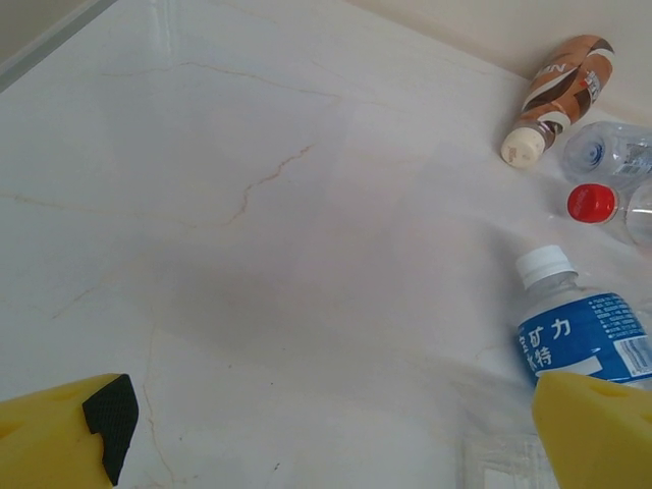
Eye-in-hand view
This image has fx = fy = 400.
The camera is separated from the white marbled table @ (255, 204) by 270 millimeters.
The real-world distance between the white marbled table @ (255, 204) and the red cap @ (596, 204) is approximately 250 millimeters.
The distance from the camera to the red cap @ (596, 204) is 295 millimeters.
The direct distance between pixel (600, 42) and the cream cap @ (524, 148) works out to 155 millimeters.
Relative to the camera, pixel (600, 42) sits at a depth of 380 millimeters.
